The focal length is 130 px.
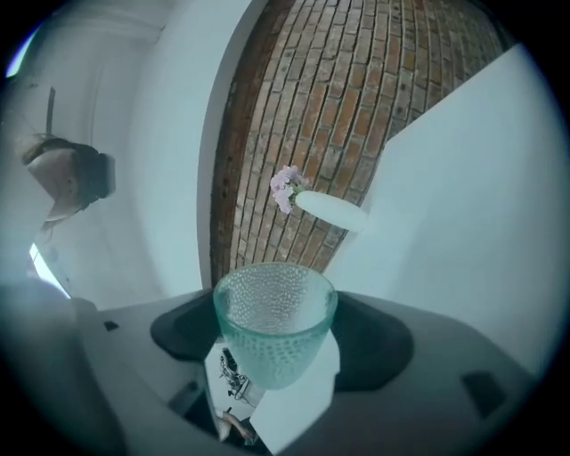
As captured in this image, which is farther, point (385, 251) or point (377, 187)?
point (377, 187)

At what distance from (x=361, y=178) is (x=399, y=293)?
0.40 m

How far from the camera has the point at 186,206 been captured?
619 millimetres

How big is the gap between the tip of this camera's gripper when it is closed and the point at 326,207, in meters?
0.29

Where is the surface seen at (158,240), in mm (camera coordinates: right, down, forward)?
(-1105, 116, 969)

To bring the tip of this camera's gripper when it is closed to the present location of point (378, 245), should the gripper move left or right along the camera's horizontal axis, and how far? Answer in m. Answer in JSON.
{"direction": "right", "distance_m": 0.186}

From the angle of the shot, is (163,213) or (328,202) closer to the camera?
(328,202)

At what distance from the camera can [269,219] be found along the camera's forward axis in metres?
0.61

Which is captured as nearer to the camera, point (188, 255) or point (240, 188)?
point (240, 188)

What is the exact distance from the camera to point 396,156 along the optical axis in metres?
0.23

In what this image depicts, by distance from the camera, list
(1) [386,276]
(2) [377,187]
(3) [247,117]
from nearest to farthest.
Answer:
(1) [386,276], (2) [377,187], (3) [247,117]

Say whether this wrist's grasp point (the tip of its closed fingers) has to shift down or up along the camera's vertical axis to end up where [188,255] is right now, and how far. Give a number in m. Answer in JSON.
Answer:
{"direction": "down", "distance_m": 0.133}

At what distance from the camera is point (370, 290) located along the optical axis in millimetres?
176

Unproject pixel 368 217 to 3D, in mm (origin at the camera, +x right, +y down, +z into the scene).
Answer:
(228, -25, 316)

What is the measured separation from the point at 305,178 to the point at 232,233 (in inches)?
19.62

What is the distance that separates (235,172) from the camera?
600mm

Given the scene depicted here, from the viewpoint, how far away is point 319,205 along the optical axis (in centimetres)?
35.4

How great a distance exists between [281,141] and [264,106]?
17.9cm

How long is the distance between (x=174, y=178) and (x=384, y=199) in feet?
2.97

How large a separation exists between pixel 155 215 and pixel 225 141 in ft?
2.83

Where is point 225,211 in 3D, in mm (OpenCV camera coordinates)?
(-305, -87, 708)

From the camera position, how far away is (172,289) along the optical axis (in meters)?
1.36

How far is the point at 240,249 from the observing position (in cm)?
75.8

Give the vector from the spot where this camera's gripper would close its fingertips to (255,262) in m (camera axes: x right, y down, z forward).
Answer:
(-0.140, 0.147, 0.638)

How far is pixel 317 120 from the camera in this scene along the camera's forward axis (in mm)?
395

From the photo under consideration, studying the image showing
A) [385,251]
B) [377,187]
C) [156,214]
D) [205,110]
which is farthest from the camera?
[156,214]

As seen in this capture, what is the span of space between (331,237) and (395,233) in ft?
1.14
